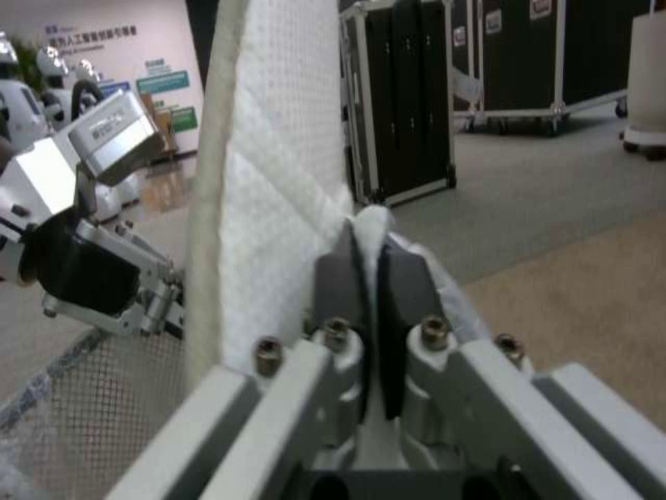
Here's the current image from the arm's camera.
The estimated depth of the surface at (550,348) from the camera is 0.7 m.
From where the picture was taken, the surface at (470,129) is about 3.0 m away.
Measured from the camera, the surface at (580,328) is 0.8 m away.
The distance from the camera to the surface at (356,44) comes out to 1.5 m.
